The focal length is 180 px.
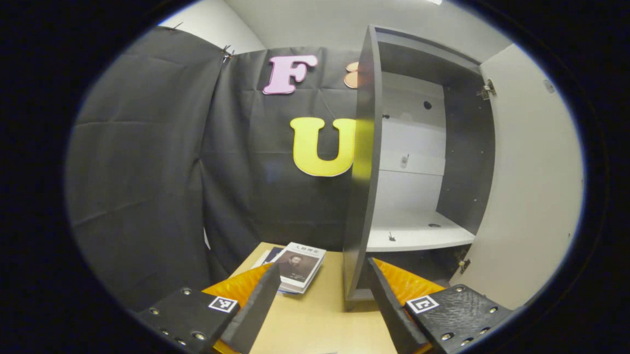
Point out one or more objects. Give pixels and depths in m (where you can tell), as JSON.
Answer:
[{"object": "book", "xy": [300, 265], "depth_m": 0.563}, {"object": "wooden table", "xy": [318, 322]}, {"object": "cabinet door", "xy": [526, 169]}, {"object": "shelf", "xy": [419, 232], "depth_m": 0.420}]

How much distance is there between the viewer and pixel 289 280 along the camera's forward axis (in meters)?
0.471

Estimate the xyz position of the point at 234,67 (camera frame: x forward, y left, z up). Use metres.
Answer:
(0.809, 0.519, 0.794)

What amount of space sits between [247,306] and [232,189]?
86.5 centimetres

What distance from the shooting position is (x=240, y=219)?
34.09 inches

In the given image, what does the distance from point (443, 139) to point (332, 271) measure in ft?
2.649

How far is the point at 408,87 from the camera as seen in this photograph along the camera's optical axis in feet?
1.835

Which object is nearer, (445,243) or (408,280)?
(408,280)

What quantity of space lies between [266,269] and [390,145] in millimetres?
615

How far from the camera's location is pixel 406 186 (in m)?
0.607

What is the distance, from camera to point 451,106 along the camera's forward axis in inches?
19.33

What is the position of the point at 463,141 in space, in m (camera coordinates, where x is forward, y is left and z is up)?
(0.445, -0.528, 0.155)

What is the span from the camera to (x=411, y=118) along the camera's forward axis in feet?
1.897

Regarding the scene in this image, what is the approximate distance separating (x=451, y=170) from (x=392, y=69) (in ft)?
1.669

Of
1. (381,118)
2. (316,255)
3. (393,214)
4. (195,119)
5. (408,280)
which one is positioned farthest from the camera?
(195,119)

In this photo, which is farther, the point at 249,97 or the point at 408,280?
the point at 249,97

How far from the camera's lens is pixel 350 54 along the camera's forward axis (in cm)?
83.5

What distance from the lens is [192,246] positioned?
2.300ft
